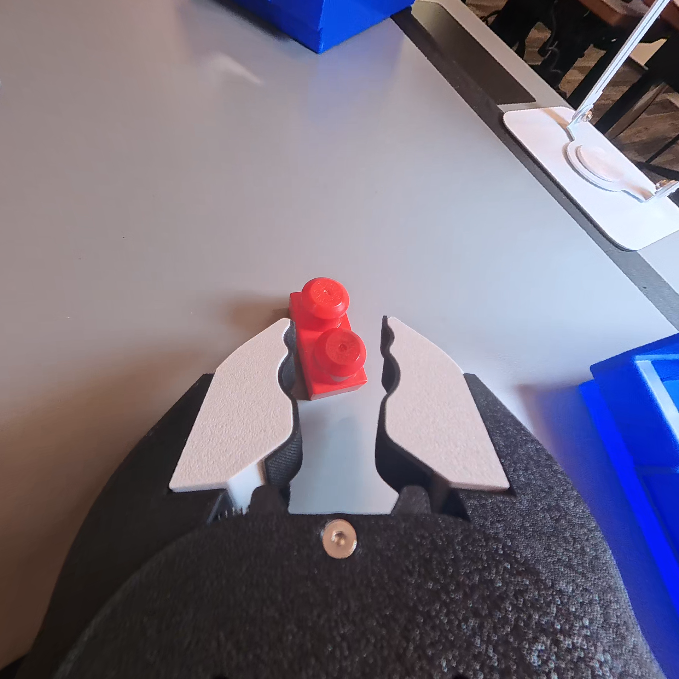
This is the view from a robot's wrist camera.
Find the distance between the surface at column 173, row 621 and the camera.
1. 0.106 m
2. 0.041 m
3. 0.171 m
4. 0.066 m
2
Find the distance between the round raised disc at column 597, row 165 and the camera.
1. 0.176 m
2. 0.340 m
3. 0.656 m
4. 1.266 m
2
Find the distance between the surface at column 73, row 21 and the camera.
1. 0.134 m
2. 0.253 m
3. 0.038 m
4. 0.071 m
2
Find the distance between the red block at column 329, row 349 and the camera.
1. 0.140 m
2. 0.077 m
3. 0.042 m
1
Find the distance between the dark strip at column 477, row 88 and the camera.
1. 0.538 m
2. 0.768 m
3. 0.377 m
3
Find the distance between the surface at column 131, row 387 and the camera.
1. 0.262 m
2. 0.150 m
2
